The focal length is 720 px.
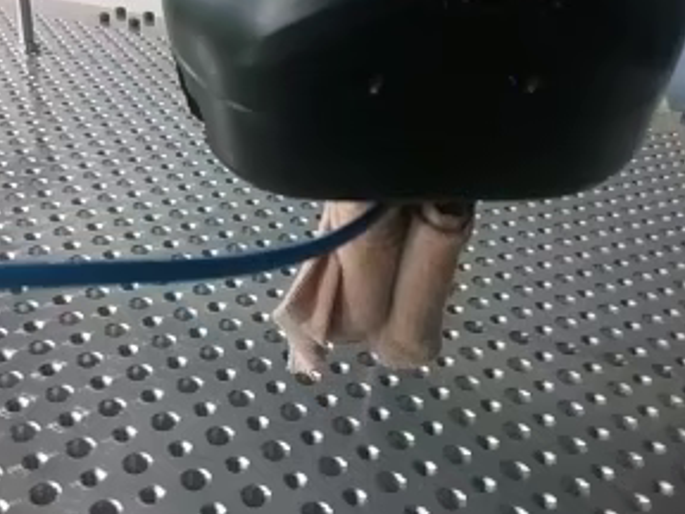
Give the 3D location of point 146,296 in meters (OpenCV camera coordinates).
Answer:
(-0.087, 0.017, 0.321)

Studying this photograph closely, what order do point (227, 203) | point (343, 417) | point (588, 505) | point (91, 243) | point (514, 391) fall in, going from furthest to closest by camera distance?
point (227, 203)
point (91, 243)
point (514, 391)
point (343, 417)
point (588, 505)

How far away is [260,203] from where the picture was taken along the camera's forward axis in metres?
0.406

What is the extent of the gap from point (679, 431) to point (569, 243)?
0.467 ft

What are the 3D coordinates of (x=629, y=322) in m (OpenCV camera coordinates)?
(0.136, 0.031, 0.342)

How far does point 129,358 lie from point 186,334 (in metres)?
0.026

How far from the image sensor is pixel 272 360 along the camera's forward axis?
0.963ft

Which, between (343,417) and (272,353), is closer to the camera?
(343,417)

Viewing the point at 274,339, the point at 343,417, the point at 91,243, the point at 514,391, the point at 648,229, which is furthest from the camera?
the point at 648,229

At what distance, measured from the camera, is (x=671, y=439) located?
0.277m

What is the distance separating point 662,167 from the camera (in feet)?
1.706

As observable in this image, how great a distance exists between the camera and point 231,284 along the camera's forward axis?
343 mm

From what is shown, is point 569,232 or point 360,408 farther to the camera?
point 569,232

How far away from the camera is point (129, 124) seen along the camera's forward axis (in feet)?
1.588

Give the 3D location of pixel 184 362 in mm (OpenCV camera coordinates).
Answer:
(-63, 42, 289)

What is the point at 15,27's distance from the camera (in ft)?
2.079

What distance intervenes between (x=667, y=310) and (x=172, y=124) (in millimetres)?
325

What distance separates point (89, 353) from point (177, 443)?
62mm

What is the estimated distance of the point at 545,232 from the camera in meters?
0.414

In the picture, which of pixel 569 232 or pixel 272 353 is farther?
pixel 569 232

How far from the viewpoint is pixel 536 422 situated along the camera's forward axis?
0.280 meters

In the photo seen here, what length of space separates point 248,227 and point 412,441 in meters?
0.166

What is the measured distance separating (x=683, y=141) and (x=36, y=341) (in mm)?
500
